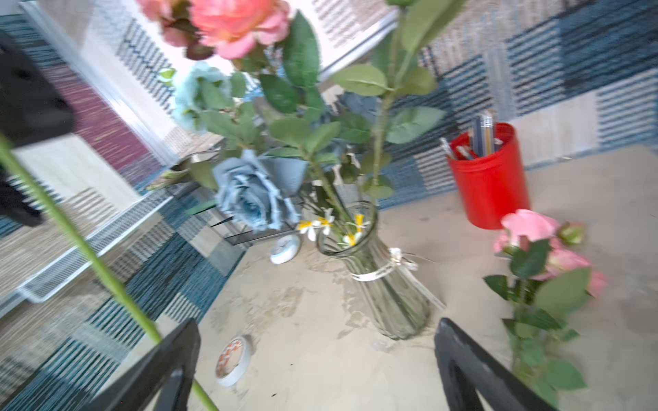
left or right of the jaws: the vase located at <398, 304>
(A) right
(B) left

(A) right

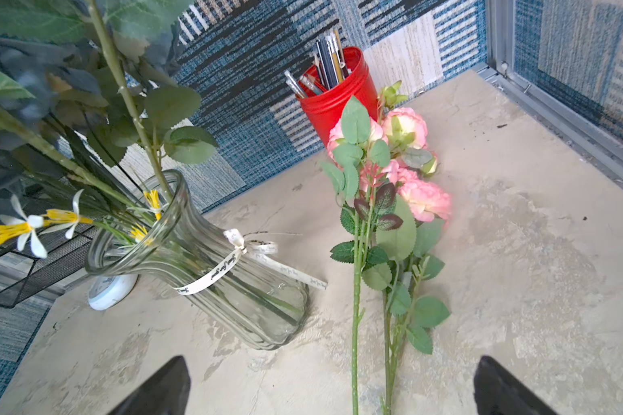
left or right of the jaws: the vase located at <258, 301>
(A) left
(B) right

(A) left

